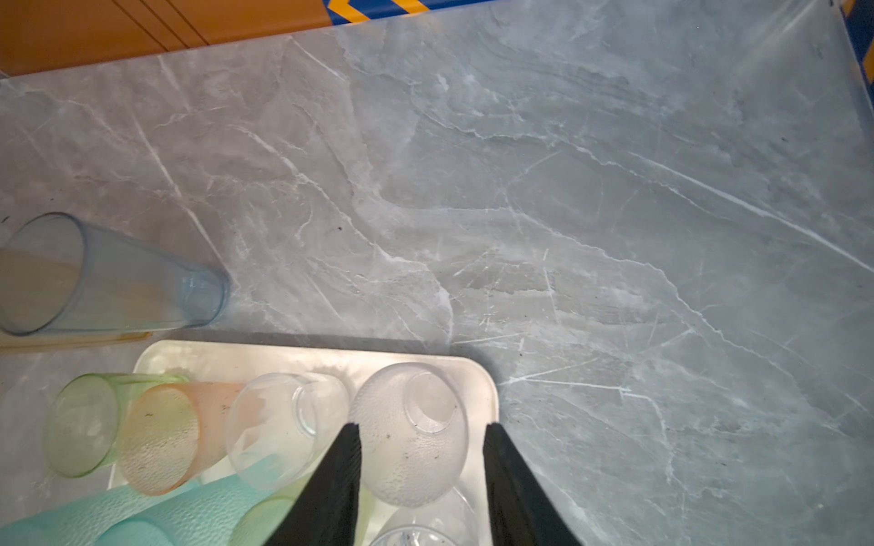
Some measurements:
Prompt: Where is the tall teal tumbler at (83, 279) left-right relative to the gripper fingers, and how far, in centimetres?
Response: left: 22.7

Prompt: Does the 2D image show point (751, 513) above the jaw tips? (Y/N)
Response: N

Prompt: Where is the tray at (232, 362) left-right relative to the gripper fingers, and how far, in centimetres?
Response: left: 20.1

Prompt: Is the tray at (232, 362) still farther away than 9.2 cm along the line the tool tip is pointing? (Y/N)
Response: Y

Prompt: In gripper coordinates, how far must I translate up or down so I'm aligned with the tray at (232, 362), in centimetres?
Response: down: 14.5

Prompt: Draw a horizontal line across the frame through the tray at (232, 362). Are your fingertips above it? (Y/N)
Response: N

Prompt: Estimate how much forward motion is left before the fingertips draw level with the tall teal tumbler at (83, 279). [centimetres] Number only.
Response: 11.9

